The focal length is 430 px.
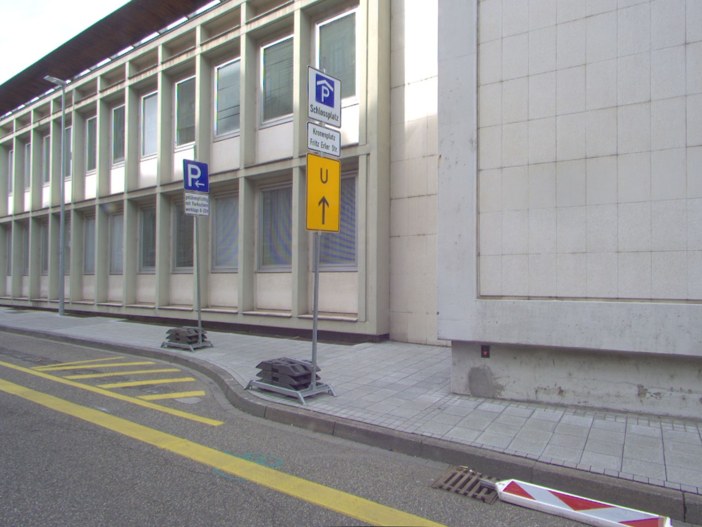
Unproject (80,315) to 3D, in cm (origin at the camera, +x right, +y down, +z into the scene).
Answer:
(-986, 184, 1630)

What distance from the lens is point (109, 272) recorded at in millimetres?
16400

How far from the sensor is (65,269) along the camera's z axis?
17255mm

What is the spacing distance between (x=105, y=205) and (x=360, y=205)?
1154cm

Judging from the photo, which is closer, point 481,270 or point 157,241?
point 481,270

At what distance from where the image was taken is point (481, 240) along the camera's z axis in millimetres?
5219

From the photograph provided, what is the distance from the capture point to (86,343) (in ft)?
35.2

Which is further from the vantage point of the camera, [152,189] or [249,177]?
[152,189]

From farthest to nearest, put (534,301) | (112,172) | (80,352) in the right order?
(112,172), (80,352), (534,301)

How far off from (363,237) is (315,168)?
4.22 m

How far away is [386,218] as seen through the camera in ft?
30.9

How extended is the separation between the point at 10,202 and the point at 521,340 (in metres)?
25.8

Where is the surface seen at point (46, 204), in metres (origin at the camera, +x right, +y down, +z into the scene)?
(-13.37, -2.48, 19.81)

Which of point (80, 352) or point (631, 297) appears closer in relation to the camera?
point (631, 297)

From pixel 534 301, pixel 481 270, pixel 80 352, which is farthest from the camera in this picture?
pixel 80 352

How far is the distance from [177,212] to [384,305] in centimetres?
818

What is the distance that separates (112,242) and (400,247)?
39.3ft

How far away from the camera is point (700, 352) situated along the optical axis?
13.3 ft

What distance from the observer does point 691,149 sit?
415 cm

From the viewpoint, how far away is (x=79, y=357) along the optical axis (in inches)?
347

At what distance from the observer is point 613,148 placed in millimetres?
4539

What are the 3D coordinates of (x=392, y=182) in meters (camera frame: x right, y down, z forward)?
(0.93, -1.73, 9.55)

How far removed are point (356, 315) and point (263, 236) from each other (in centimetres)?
361
